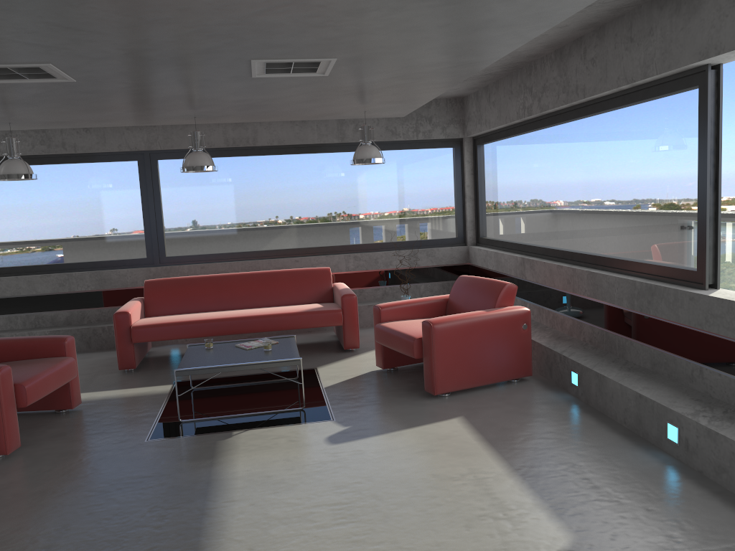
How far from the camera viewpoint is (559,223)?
6.54 meters

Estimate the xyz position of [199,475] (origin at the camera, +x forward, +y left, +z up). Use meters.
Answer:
(4.09, 1.08, -1.28)

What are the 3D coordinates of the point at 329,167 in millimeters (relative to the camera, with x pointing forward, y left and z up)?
(8628, 511, 1464)

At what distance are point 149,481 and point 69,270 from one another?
16.3 ft

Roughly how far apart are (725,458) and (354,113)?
496cm

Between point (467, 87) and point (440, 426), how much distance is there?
466 cm

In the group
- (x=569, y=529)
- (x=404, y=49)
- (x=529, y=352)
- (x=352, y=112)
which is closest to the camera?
(x=569, y=529)

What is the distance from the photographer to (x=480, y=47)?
414cm

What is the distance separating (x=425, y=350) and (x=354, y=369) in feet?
4.17

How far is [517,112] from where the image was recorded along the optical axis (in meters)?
6.93

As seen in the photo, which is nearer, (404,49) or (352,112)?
(404,49)

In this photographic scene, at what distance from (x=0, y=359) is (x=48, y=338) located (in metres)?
0.44

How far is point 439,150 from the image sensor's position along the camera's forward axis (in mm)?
8845

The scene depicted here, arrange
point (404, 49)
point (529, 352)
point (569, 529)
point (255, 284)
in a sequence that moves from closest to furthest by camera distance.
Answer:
point (569, 529) < point (404, 49) < point (529, 352) < point (255, 284)

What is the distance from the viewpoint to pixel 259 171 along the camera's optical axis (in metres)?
8.48

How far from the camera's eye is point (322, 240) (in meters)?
8.72

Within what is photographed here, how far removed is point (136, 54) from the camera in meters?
3.84

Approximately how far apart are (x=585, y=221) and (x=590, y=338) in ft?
3.68

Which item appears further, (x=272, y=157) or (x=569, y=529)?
(x=272, y=157)

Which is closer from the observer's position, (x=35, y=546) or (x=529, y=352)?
(x=35, y=546)

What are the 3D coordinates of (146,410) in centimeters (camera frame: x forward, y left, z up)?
(548, 191, -116)

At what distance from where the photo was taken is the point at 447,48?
411 cm

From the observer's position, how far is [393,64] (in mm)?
4508
